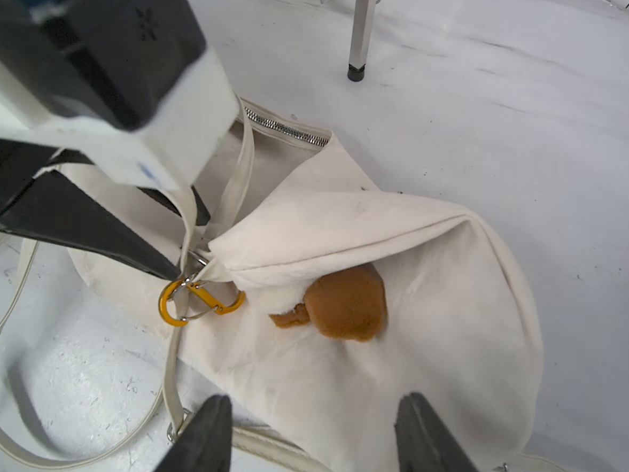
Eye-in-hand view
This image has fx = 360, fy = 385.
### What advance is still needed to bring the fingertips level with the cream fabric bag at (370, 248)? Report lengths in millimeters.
89 mm.

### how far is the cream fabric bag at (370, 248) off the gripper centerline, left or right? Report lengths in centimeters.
2.7 cm right.

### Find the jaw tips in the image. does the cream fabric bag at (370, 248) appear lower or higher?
Higher.

